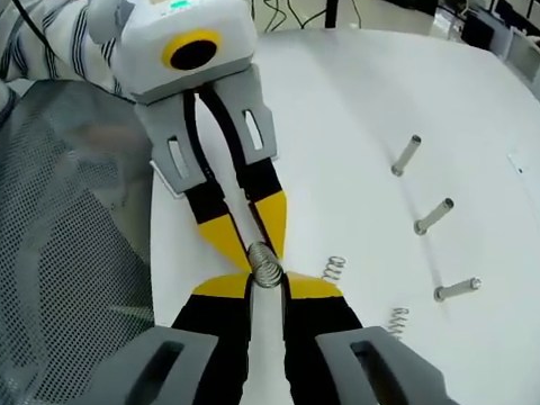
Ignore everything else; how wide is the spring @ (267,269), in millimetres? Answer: roughly 15 mm
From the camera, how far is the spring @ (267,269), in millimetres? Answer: roughly 124 mm
